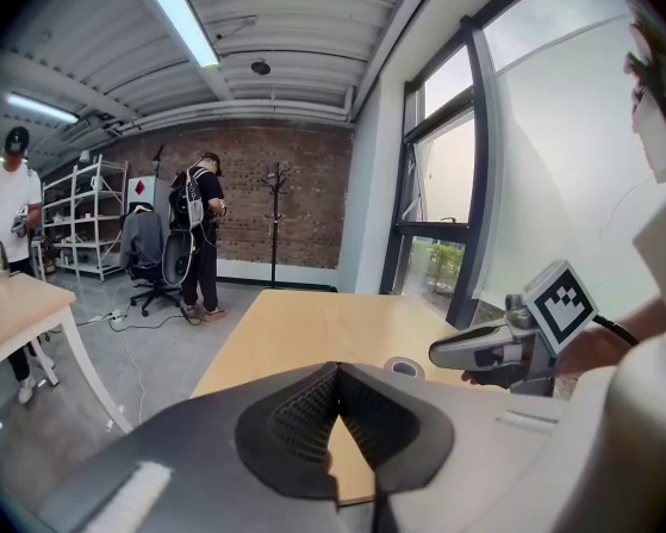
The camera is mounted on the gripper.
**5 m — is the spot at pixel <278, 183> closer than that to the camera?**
Yes

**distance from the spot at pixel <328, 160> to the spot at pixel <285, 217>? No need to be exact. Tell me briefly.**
Somewhere around 1.1 m.

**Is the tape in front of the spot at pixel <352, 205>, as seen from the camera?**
Yes

